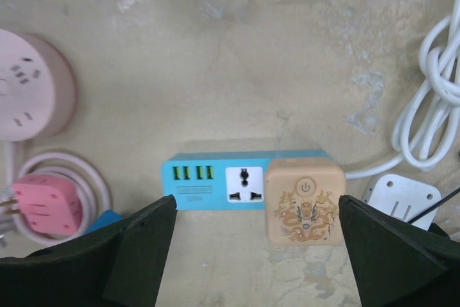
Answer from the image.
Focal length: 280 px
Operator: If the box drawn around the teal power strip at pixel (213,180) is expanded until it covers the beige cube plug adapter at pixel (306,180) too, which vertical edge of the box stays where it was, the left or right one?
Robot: Left.
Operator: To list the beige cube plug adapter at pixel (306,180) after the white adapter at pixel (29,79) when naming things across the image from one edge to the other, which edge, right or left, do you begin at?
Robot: Left.
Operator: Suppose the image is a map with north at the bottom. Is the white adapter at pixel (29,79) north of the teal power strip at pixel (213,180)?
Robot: No.
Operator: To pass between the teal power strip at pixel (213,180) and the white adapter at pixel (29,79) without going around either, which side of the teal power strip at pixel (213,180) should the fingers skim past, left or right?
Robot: Left.
